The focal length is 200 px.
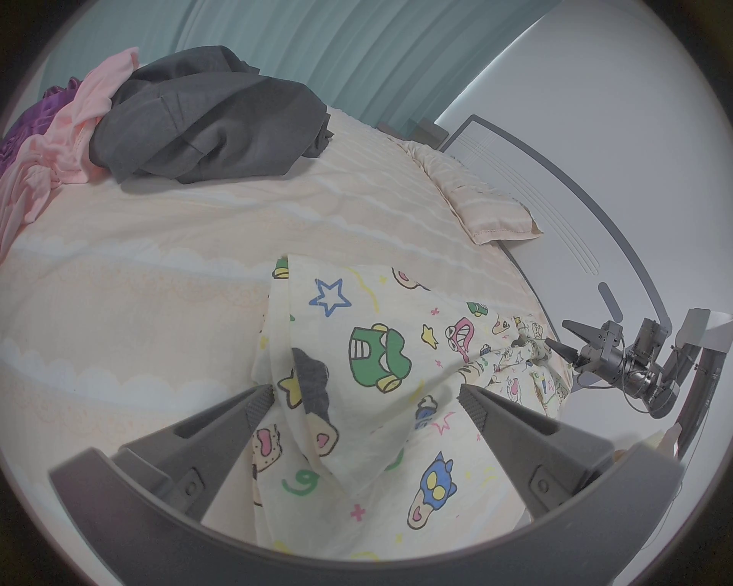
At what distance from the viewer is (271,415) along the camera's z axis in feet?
0.262

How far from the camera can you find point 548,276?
0.603 m

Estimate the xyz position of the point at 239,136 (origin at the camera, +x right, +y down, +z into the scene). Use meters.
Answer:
(-0.106, -0.132, 0.121)

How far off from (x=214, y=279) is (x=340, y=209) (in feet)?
0.513

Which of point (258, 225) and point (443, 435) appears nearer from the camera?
point (443, 435)

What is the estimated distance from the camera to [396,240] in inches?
9.70

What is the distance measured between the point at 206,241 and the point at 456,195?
0.695 m

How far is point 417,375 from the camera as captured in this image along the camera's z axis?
0.422ft

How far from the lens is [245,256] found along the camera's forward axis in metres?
0.121

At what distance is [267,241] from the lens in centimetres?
13.8

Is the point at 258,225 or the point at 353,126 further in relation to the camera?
the point at 353,126

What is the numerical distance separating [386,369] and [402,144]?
1039 mm

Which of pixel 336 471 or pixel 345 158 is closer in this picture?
pixel 336 471

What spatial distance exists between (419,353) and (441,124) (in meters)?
1.684

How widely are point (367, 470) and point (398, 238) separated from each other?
0.242 m

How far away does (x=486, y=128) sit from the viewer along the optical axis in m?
0.818

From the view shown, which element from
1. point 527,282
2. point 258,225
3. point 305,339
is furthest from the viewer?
point 527,282

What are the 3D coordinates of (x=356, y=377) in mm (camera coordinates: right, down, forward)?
(-5, 49, 108)

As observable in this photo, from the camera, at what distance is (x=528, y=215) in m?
0.637

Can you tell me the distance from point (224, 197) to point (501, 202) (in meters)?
0.814

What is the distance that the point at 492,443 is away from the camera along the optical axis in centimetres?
5.9

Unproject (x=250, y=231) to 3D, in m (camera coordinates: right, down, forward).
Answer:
(-0.087, -0.046, 0.133)

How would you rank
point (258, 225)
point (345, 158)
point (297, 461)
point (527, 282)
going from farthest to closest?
point (527, 282) > point (345, 158) > point (258, 225) > point (297, 461)
